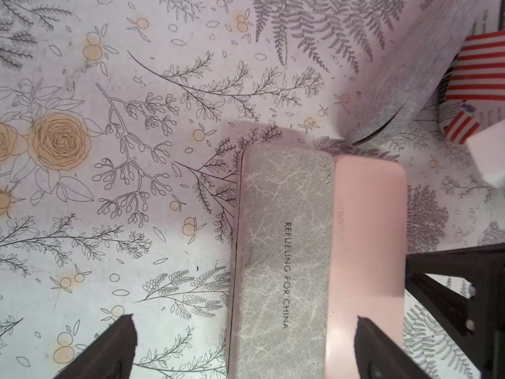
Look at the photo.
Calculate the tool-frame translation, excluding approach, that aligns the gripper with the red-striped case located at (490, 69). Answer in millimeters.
right 196 millimeters, up 78 millimeters
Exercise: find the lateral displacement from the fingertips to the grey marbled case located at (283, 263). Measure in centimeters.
right 2 centimeters
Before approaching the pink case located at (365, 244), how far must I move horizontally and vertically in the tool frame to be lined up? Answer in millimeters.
right 87 millimeters, down 33 millimeters
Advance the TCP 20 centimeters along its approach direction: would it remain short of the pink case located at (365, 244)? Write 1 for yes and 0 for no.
0
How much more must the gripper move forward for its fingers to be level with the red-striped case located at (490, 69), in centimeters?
16 centimeters
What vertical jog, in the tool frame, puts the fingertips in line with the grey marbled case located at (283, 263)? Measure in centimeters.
down 3 centimeters
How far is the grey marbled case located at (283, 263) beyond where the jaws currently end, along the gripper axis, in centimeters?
7 centimeters
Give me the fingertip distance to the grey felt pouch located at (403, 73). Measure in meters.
0.18 meters
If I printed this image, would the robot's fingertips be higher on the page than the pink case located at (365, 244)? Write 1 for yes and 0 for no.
0
